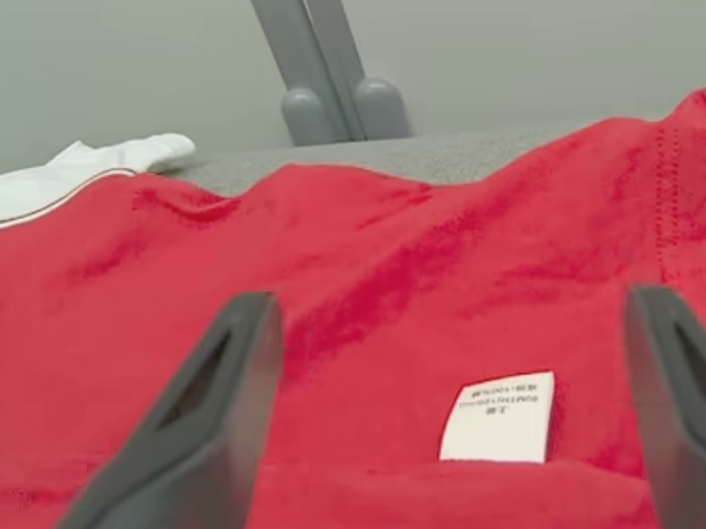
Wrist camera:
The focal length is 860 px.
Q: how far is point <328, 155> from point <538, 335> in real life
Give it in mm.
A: About 188 millimetres
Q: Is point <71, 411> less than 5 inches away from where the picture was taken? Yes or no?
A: No
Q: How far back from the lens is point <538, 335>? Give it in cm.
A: About 25.1 centimetres
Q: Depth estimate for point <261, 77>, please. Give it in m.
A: About 0.754 metres
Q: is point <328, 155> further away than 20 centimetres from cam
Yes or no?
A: Yes
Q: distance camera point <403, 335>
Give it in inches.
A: About 10.5 inches
